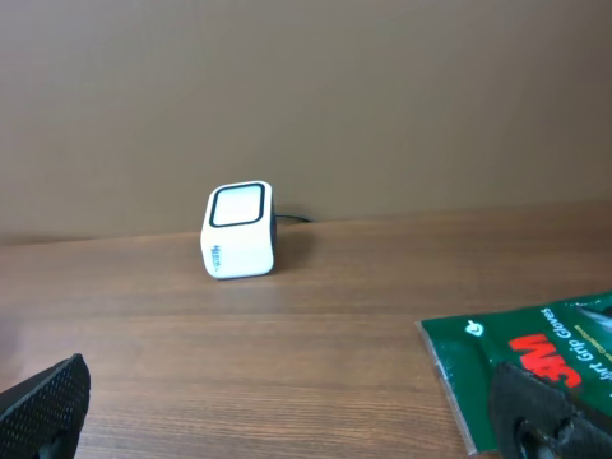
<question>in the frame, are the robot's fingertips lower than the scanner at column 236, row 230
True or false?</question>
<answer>true</answer>
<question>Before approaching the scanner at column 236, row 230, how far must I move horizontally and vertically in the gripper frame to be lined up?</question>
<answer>left 6.8 cm, down 14.3 cm</answer>
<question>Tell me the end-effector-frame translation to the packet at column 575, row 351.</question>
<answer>right 21.7 cm, down 14.3 cm, forward 17.4 cm</answer>
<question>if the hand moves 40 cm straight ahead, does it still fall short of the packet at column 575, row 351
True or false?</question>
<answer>false</answer>
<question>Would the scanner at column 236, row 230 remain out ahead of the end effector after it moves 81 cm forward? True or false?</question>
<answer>false</answer>
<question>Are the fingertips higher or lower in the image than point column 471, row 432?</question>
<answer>higher</answer>
